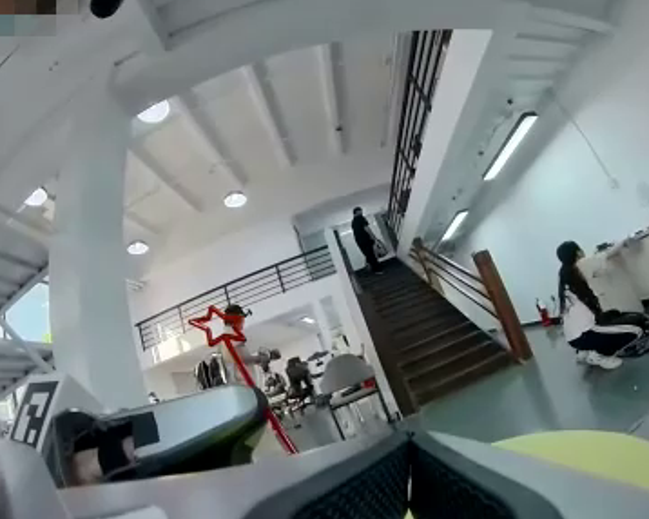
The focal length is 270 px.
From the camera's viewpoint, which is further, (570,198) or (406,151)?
(406,151)

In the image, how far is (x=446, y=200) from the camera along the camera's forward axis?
422.3 centimetres

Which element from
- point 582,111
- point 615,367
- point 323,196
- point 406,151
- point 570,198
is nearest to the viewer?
point 615,367

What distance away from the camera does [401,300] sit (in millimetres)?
4411

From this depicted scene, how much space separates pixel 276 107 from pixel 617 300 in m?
7.212

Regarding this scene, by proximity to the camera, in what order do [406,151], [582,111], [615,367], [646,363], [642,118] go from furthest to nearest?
1. [406,151]
2. [582,111]
3. [642,118]
4. [615,367]
5. [646,363]

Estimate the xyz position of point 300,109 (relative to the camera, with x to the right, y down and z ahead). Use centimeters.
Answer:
(-72.9, -358.7, 650.7)

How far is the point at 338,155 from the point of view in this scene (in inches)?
322.80

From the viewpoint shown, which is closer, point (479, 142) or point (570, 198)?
point (570, 198)

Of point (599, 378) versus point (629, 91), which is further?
point (629, 91)

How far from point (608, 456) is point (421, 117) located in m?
3.859

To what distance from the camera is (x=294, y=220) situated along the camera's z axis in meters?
8.042

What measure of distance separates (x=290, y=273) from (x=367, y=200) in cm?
305.8

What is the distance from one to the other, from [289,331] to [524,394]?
630.6 cm

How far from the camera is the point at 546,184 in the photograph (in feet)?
8.587

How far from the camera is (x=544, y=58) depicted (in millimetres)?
1738

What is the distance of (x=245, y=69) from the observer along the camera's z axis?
5170 millimetres

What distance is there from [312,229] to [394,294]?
4415 mm

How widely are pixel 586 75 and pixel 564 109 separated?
0.469 metres

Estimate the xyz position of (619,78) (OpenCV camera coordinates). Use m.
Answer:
(2.303, -1.730, 1.250)

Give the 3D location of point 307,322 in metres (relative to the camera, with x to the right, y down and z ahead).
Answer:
(-0.484, 1.613, 7.180)

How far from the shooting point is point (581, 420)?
0.789 metres

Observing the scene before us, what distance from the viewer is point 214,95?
18.317 ft
